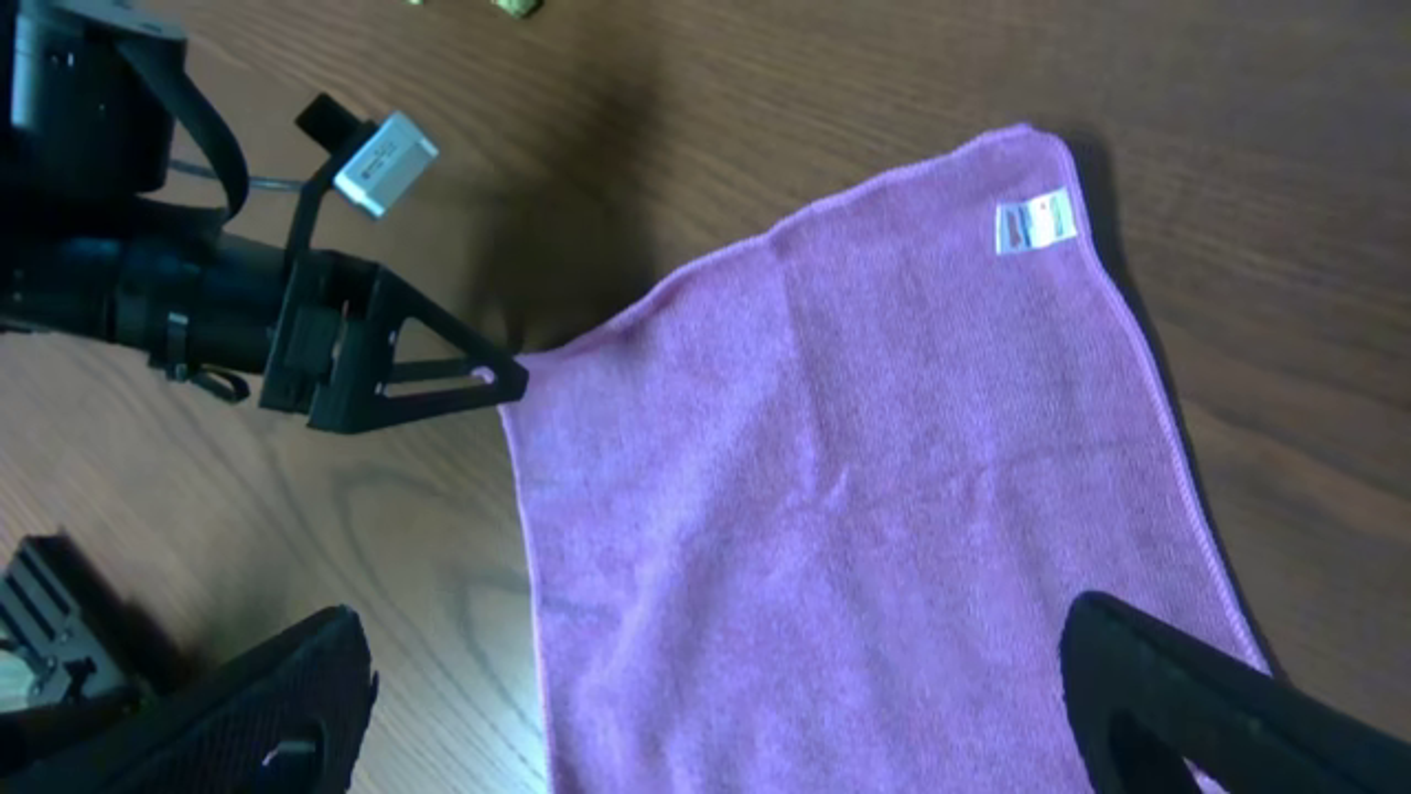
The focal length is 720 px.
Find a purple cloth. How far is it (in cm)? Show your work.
Pixel: (849, 459)
Opposite edges: (538, 644), (1170, 413)
Apparent size = √((1170 - 538)² + (644 - 413)²) = 673 px
True size ≈ 30.8 cm
Depth = focal length × true size / apparent size = 720 × 30.8 / 673 = 33.0 cm
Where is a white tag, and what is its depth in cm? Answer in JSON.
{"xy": [1037, 223], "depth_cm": 31.6}
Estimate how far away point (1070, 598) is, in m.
0.283
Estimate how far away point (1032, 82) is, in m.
0.330
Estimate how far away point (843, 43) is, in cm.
37.1
